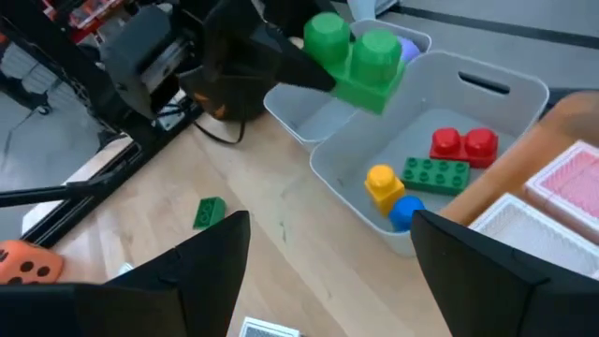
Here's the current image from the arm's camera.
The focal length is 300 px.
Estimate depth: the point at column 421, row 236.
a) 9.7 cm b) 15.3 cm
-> a) 9.7 cm
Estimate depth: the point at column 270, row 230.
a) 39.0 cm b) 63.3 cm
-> a) 39.0 cm
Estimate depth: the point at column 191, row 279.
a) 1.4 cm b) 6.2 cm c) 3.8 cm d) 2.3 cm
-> b) 6.2 cm
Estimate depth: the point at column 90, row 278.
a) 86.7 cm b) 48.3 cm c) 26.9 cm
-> b) 48.3 cm
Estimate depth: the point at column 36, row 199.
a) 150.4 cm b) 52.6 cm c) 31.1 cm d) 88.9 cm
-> b) 52.6 cm
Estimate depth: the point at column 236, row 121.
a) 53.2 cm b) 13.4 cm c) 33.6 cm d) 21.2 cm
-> a) 53.2 cm
